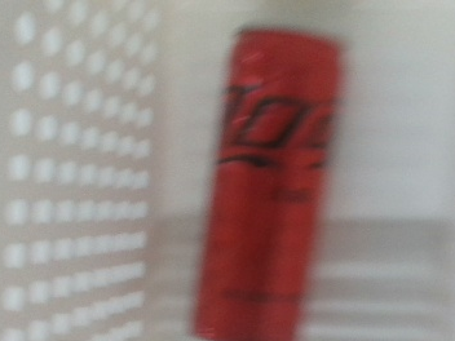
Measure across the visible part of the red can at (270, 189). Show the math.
Physical size ≈ 4.9 cm
Endpoints: (213, 180), (320, 197)
Size in pixels = √((320 - 213)² + (197 - 180)²) = 108 px
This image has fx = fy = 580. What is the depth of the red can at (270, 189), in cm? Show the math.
Depth = focal length × physical size / size in pixels = 580 × 4.9 / 108 = 26.3 cm
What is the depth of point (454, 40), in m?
0.31
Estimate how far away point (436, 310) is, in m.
0.32
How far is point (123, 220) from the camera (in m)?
0.28
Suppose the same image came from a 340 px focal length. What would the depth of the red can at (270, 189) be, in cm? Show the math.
Depth = focal length × physical size / size in pixels = 340 × 4.9 / 108 = 15.4 cm
